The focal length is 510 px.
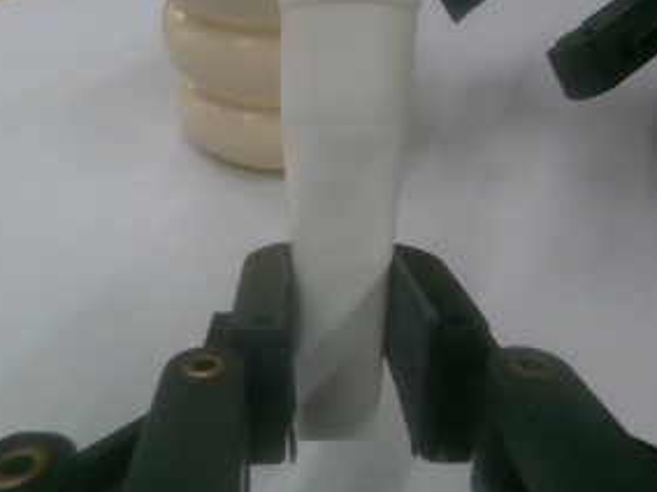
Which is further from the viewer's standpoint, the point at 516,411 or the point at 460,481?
the point at 460,481

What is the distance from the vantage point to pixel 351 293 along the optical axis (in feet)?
0.30

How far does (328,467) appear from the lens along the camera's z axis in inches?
5.58

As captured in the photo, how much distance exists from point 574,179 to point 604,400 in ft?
0.38

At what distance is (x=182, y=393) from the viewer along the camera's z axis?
0.06 metres

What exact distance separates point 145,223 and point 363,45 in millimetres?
153

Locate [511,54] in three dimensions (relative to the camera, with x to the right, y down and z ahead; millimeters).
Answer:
(114, -120, 327)

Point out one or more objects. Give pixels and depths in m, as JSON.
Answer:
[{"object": "white tube", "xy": [340, 196], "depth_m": 0.087}]

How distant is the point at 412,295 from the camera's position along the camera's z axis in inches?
3.32

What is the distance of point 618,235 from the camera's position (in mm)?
216

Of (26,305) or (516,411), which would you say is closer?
(516,411)

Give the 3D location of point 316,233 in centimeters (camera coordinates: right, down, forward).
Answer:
(-0.2, -0.2, 9.0)

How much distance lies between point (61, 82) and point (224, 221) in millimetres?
157

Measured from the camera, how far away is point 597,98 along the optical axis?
294mm

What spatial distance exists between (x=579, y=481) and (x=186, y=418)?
0.04 m

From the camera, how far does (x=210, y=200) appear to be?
0.716ft

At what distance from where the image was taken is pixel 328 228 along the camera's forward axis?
8.9 cm

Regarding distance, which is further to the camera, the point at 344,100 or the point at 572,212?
the point at 572,212
